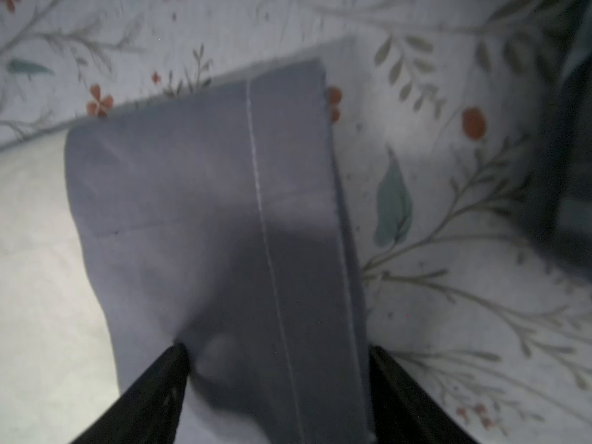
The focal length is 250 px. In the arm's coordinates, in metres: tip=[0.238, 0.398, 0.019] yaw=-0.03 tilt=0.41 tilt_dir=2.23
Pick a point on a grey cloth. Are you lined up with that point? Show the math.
Grey cloth: pixel (208, 210)
Spot straight below the gripper: (286, 345)
Error right in the picture ≈ -0.023 m
Error up in the picture ≈ 0.054 m
Picture right, in the arm's axes = (cos(yaw), sin(yaw)) = (cos(-0.03), sin(-0.03)) = (1.000, -0.030)
Picture up, in the arm's axes = (-sin(yaw), cos(yaw)) = (0.030, 1.000)
Move = error right × picture right + error up × picture up = -0.023 × (1.000, -0.030) + 0.054 × (0.030, 1.000) = (-0.021, 0.055) m
Goal = tip + move = (0.238, 0.398) + (-0.021, 0.055) = (0.217, 0.453) m
Length of the move = √((-0.021)² + 0.055²) = 0.059 m
Lined up (within 0.02 m)? 0.059 ≥ 0.02, so no
